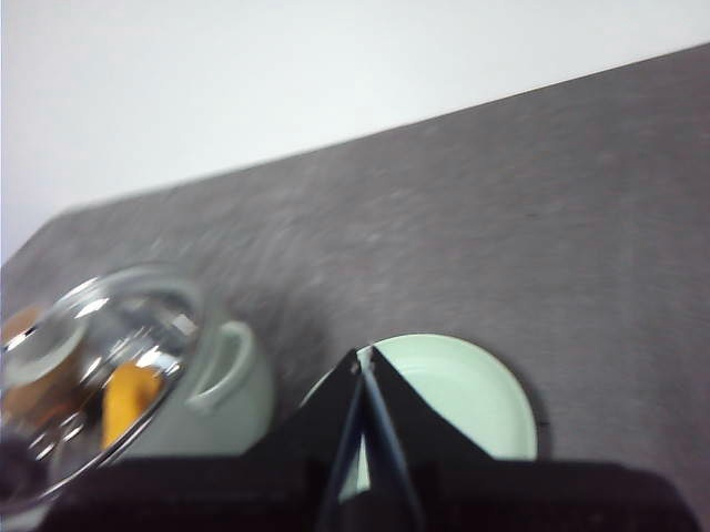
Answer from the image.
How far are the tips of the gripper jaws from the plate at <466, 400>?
29.2 cm

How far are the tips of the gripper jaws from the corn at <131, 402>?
37.2 cm

